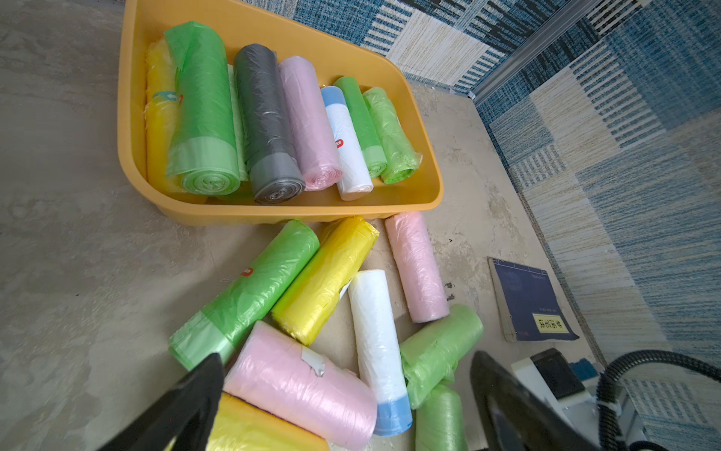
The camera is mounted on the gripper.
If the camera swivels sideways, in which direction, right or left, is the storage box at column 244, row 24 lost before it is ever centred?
Right

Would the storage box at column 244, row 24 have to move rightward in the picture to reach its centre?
Yes

